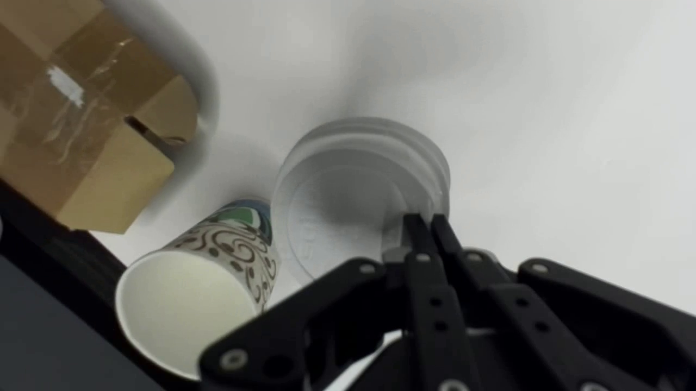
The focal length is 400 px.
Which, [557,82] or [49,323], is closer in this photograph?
[557,82]

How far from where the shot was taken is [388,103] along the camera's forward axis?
0.27 meters

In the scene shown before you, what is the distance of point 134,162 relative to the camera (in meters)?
0.26

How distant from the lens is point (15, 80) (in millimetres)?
236

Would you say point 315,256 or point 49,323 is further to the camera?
point 49,323

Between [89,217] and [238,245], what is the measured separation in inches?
5.07

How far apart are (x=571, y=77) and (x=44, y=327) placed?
156.7 cm

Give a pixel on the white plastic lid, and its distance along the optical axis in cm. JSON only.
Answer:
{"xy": [345, 189], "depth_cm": 16.5}

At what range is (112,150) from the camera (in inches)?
9.77

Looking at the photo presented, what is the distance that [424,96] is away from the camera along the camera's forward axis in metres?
0.27

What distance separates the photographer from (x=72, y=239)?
1.33 meters

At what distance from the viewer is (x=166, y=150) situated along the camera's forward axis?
29.7cm

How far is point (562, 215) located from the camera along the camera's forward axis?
0.976 feet

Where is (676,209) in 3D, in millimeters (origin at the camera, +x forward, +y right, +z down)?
(288, 234, 9)

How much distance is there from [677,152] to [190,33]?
0.34 meters

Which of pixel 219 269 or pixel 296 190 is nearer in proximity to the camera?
pixel 296 190

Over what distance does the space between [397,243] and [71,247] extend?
1.52 meters

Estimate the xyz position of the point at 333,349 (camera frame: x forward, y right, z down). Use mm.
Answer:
(110, -5, 42)
